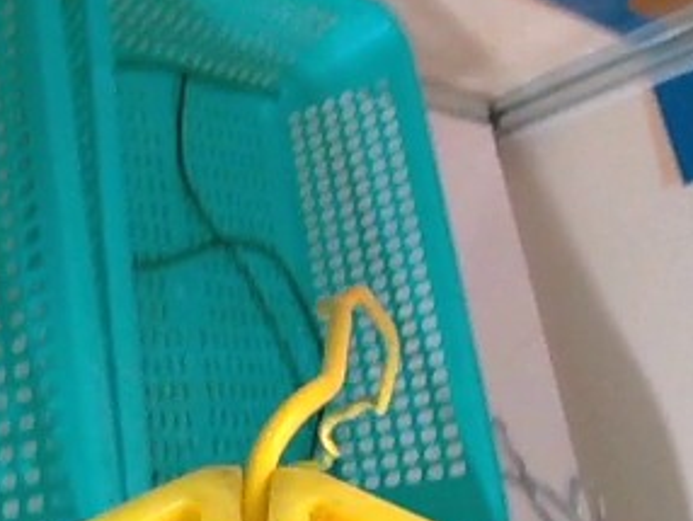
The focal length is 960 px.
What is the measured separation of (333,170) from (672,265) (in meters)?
0.39

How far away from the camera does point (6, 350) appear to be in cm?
38.5

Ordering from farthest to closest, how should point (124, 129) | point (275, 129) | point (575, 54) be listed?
point (575, 54), point (275, 129), point (124, 129)

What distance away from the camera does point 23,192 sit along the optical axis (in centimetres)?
38.9

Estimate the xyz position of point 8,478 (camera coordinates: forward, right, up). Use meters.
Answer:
(0.377, -0.135, -0.087)

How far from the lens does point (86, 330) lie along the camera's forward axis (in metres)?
0.37

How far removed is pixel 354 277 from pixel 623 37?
0.42 m

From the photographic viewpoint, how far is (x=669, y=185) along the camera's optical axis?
2.905ft

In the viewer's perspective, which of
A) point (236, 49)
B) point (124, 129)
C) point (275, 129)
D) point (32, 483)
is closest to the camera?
point (32, 483)

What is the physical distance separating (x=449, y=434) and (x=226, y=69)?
0.27 m

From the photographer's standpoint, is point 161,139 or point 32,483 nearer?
point 32,483

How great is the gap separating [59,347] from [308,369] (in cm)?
26.3

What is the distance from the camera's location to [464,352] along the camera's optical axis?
1.884 ft

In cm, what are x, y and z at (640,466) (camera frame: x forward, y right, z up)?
(89.5, 25.7, -18.0)

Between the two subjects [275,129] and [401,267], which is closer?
[401,267]

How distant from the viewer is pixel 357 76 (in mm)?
630

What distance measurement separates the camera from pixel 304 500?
86mm

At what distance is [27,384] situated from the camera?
37.6cm

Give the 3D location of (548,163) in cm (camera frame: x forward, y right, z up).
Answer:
(95.8, 19.6, 9.7)

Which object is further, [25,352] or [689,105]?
[689,105]

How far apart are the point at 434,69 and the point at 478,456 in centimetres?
41.3

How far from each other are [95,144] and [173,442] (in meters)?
0.19

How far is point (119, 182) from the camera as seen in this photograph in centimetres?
40.4
